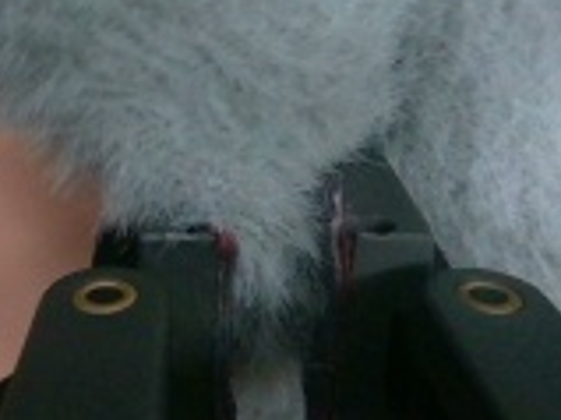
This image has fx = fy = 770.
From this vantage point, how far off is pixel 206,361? Approx. 0.08m.
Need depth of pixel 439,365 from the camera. Approx. 0.07m.
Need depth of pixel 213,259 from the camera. Approx. 0.08m.
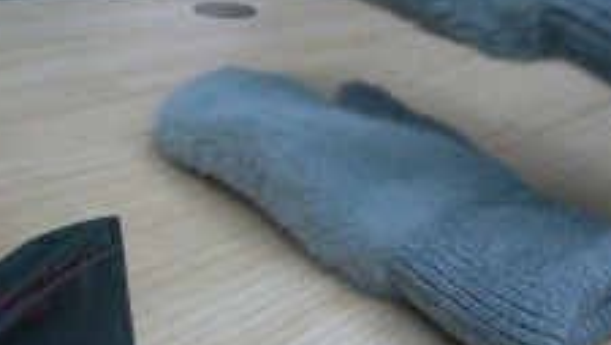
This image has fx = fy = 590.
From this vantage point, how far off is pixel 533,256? Approx. 0.18m.
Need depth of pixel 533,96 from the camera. Approx. 0.39m.
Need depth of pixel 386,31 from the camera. Approx. 0.49m.
